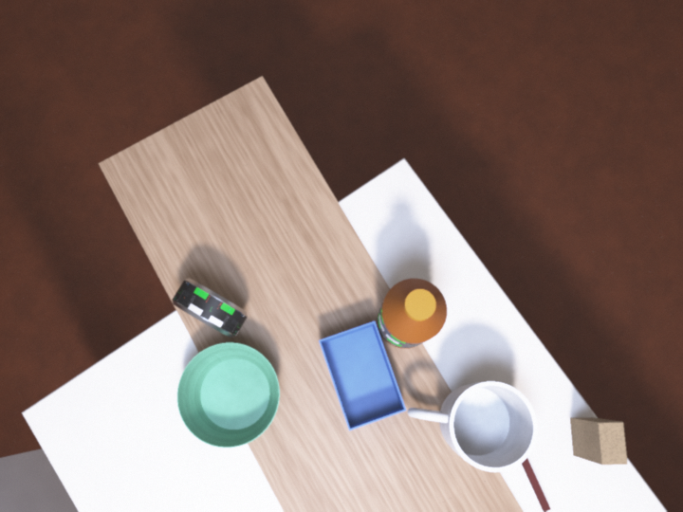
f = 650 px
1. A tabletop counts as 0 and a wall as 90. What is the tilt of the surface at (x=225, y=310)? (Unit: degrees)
about 36°
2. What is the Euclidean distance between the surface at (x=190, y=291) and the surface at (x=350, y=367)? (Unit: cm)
about 21.2 centimetres
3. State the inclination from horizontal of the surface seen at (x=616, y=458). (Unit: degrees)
about 0°
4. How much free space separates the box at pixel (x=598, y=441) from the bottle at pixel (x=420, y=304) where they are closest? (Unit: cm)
about 19.3 centimetres
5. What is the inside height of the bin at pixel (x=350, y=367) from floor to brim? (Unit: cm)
about 4.3 centimetres
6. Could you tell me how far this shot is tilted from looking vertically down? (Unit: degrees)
about 11°
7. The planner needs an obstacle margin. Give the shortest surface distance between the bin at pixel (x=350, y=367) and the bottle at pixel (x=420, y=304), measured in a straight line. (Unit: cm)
about 0.4 centimetres
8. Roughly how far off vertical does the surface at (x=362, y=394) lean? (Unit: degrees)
about 90°
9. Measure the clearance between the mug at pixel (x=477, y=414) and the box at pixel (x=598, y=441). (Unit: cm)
about 6.8 centimetres
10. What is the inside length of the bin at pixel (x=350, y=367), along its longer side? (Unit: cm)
about 10.3 centimetres
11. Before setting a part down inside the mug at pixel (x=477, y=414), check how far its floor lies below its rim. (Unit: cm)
about 9.1 centimetres
